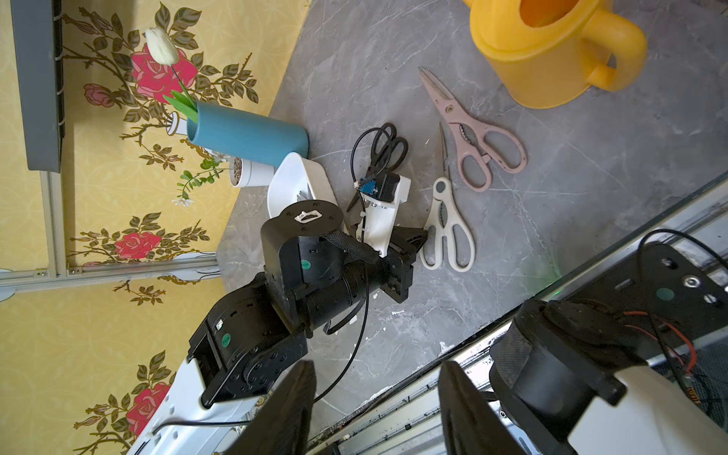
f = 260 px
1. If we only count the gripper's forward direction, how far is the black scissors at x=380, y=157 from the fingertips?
37.5 cm
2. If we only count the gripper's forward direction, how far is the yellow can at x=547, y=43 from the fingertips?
16.1 cm
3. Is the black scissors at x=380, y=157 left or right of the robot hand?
right
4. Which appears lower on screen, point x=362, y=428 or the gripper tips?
point x=362, y=428
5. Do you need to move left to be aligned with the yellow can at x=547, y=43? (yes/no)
no
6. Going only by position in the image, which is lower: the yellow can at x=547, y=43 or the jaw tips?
the jaw tips
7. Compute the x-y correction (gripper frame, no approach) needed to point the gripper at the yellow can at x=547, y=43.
right: 12.7 cm and up: 11.7 cm
